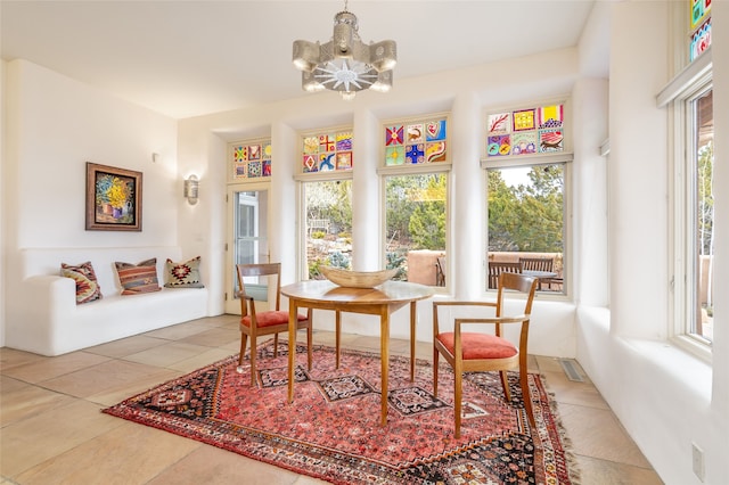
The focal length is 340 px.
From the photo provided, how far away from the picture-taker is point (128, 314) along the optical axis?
3846mm

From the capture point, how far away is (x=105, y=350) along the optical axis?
3.39m

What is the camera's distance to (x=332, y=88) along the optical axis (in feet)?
7.08

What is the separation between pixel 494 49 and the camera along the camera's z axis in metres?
3.24

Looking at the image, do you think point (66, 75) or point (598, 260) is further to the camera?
point (66, 75)

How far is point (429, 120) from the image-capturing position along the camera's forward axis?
3990 millimetres

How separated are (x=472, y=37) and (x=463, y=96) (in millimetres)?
589

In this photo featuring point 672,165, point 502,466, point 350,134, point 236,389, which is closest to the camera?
point 502,466

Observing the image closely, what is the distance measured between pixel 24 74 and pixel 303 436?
4435mm

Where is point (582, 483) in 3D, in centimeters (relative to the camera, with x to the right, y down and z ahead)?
(96, 106, 151)

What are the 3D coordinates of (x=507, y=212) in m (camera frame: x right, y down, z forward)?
(1.51, -0.32, 3.62)

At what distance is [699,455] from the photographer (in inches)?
49.3

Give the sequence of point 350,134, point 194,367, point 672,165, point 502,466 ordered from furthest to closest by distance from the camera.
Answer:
point 350,134
point 194,367
point 672,165
point 502,466

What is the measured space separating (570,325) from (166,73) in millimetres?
4897

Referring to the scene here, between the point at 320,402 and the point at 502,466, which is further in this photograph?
the point at 320,402

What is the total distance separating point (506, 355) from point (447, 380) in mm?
841

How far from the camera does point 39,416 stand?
2107mm

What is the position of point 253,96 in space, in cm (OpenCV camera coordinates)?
(-140, -185, 433)

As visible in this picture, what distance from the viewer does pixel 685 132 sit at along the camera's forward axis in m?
1.89

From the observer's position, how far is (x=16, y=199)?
3443mm

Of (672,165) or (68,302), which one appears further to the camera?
(68,302)

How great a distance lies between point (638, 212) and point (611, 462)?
1.36 m

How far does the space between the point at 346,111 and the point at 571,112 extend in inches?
93.3
